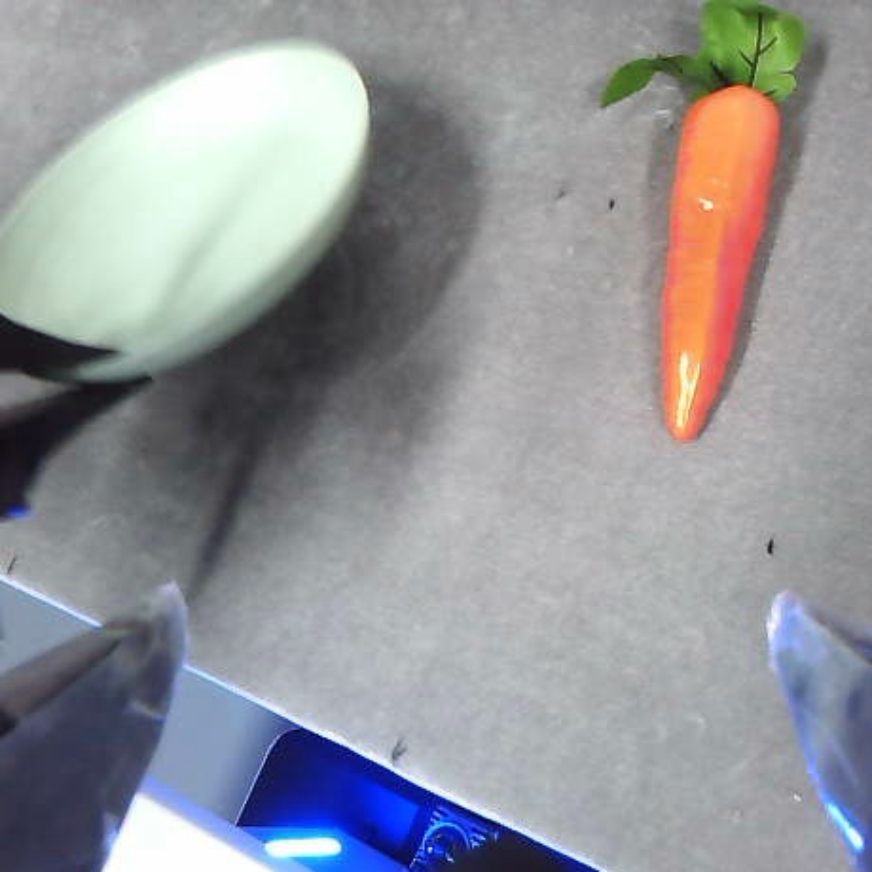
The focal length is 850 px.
The carrot seen at (742, 71): lateral and vertical shift needed to align the TCP (cm)? Answer in a sentence. To center the carrot seen at (742, 71) on the tool axis, the gripper moves 10.5 cm to the right and 9.1 cm up.
Relative to my gripper, is the green plate seen at (190, 209) on the left or the right? Answer in a sentence. From the hand's current position, the green plate seen at (190, 209) is to the left.
What's the along-axis gap between the gripper tips and the green plate seen at (190, 209) (cm)? Answer in a sentence. Looking down the gripper's axis, the fingertips are behind the green plate seen at (190, 209) by 28.8 cm.
please estimate depth for the carrot seen at (742, 71)
Use cm. Answer in a sentence. The carrot seen at (742, 71) sits 34.8 cm from the camera.
